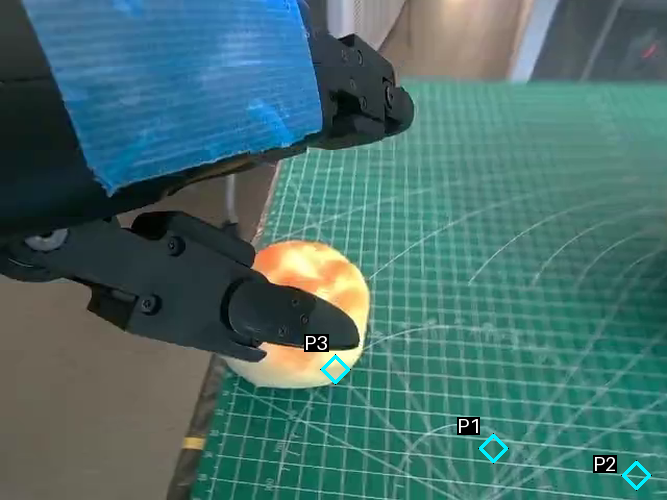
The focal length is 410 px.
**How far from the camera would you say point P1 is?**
Around 19.5 cm.

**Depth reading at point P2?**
About 18.6 cm from the camera.

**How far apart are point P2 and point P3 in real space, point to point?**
It comes to 14.6 cm.

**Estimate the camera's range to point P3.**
18.7 cm or so.

